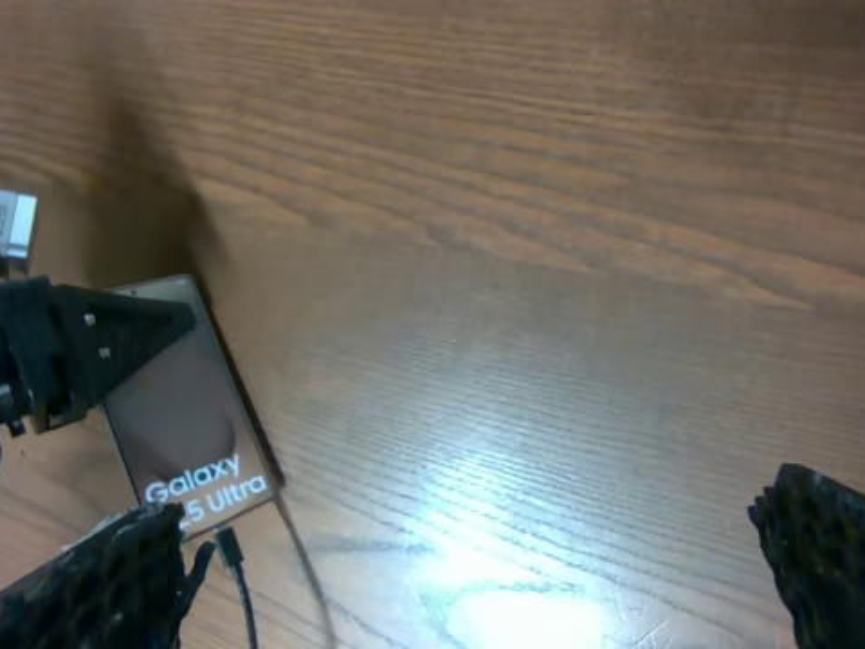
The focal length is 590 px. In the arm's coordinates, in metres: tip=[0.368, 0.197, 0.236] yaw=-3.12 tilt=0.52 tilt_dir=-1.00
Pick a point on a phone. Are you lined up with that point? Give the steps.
Phone: at (193, 447)
Where the gripper would land: (578, 388)
Gap right in the picture ≈ -0.238 m
Gap up in the picture ≈ -0.043 m
Picture right, in the arm's axes = (cos(yaw), sin(yaw)) = (cos(-3.12), sin(-3.12)) = (-1.000, -0.022)
Picture up, in the arm's axes = (-sin(yaw), cos(yaw)) = (0.022, -1.000)
Move = gap right · picture right + gap up · picture up = -0.238 · (-1.000, -0.022) + (-0.043) · (0.022, -1.000) = (0.237, 0.048) m
Target = tip + move = (0.368, 0.197) + (0.237, 0.048) = (0.605, 0.245) m
Length of the move = √(0.237² + 0.048²) = 0.242 m
Lined up (within 0.02 m)? 0.242 ≥ 0.02, so no
